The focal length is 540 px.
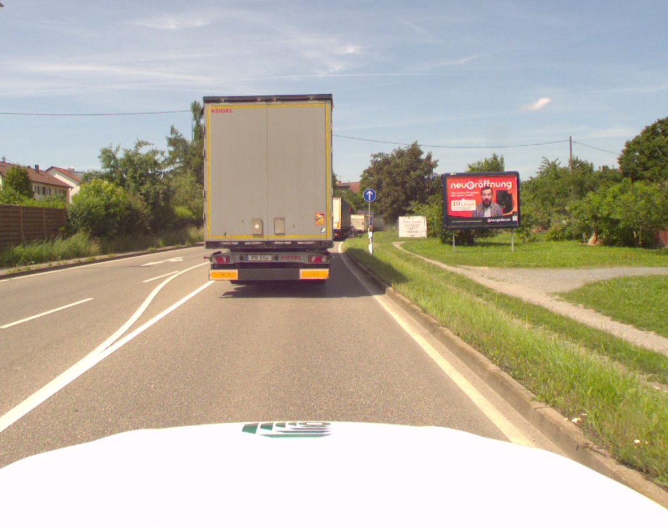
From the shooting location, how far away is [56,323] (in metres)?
8.06

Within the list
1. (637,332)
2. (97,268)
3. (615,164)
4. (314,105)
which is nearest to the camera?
(637,332)

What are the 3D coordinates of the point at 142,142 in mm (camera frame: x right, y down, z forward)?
(-12024, -7438, 32266)

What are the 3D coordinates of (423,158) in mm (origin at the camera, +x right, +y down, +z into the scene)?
(8166, -9897, 52185)

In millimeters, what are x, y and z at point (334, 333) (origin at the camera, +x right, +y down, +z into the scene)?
(-47, 913, 7405)

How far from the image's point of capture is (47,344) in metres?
6.67

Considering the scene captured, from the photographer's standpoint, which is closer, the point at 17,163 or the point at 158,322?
the point at 158,322

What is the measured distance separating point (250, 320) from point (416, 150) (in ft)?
147

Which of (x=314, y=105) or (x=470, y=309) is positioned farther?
(x=314, y=105)

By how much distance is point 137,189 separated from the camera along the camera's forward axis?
1190 inches

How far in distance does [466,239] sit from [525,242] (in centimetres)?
356

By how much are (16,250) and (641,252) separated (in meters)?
26.2

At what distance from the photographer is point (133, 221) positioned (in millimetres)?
27594

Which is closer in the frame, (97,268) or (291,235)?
(291,235)

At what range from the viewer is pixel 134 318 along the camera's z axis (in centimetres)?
849

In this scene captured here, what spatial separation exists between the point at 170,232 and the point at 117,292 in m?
24.6

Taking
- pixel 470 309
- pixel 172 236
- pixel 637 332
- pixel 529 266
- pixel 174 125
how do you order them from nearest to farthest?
pixel 470 309, pixel 637 332, pixel 529 266, pixel 172 236, pixel 174 125

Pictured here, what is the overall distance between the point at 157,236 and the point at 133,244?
419 cm

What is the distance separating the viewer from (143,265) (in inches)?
732

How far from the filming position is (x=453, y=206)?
28.2m

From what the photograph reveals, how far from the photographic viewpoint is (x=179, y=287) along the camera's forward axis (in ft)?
41.4

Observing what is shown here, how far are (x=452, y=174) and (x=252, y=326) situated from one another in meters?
22.0

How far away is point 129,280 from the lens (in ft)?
46.0
